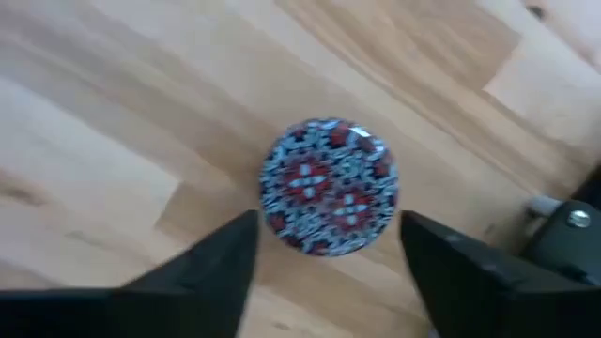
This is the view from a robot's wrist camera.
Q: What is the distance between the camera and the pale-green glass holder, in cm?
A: There isn't a pale-green glass holder in this view.
